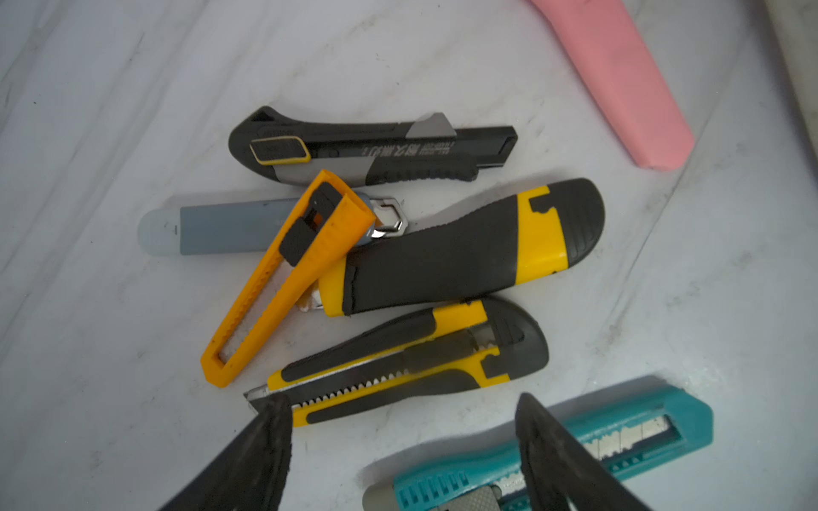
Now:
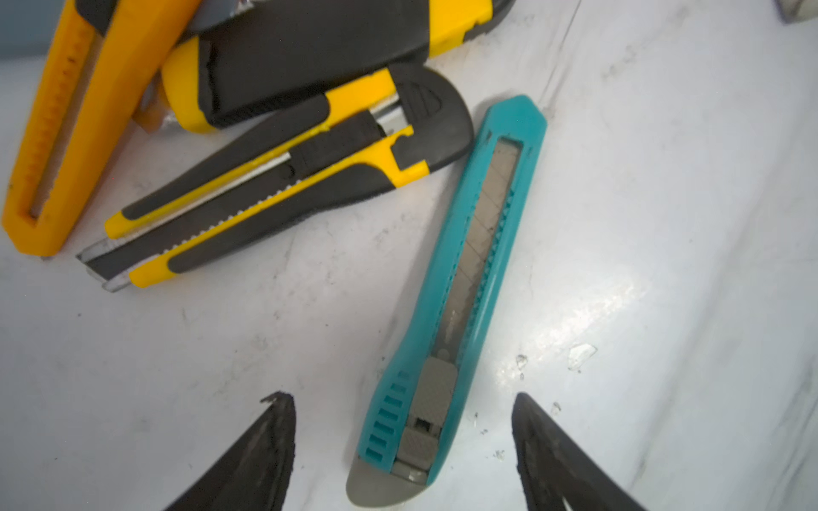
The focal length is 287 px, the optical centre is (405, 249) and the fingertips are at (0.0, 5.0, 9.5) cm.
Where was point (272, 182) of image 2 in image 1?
[388, 369]
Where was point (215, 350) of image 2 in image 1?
[326, 480]
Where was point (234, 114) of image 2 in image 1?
[363, 311]
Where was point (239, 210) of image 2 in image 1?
[361, 384]
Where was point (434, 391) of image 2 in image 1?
out of view
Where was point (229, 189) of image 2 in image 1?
[355, 366]
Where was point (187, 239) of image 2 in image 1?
[320, 398]
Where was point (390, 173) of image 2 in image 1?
[478, 378]
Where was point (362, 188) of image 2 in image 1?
[454, 386]
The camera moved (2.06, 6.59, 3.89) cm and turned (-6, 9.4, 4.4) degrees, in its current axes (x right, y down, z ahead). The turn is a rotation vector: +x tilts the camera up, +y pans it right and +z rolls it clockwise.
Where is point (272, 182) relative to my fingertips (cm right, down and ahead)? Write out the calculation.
Same point in image 1: (388, 369)
Lens distortion: small, but non-square pixels can throw off triangulation
Estimated depth ≈ 10.6 cm
Right of the camera ≈ -4.9 cm
Down from the camera ≈ -2.3 cm
Offset = (right, down, depth) − fingertips = (-4.9, -2.3, 10.6) − (0.0, 5.0, 9.5) = (-4.9, -7.3, 1.1) cm
If I closed now, would that point be between the fingertips? no
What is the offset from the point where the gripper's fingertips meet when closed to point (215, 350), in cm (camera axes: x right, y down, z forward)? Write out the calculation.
Same point in image 1: (326, 480)
Lens distortion: small, but non-square pixels can throw off triangulation
Estimated depth ≈ 12.2 cm
Right of the camera ≈ -8.1 cm
Down from the camera ≈ 4.0 cm
Offset = (right, down, depth) − fingertips = (-8.1, 4.0, 12.2) − (0.0, 5.0, 9.5) = (-8.1, -1.0, 2.7) cm
If I closed now, would that point be between the fingertips? no
